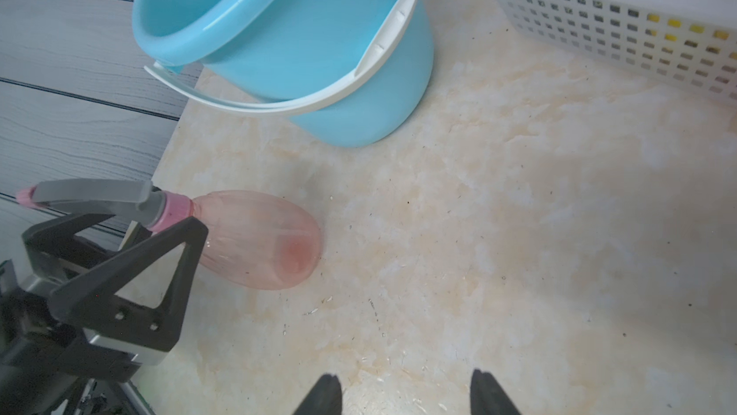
### Depth to the light-blue bucket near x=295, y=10, please. I need it in cm. Round it. Reply in plain English.
The light-blue bucket sits about 17 cm away.

### To grab the light-blue bucket, do I steer left or right? Reply in plain English.
Hmm, left.

### What up/down adjustment of the end effector, in its own frame, centers it on the light-blue bucket? I need it in cm. Round it. Reply in plain English.
11 cm up relative to the gripper axis.

